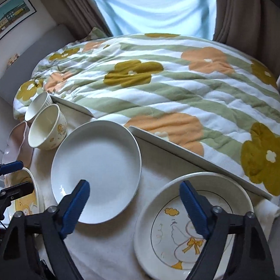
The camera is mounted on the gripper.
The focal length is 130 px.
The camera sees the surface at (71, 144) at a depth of 0.236 metres.
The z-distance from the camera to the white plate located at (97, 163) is 0.223 metres.
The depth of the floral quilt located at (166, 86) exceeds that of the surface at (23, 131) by 0.198 metres.
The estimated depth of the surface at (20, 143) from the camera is 0.304 metres.
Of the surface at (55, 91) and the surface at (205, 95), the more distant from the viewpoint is the surface at (55, 91).
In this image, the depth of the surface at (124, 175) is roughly 0.203 metres.
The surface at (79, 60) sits 0.773 metres from the camera.
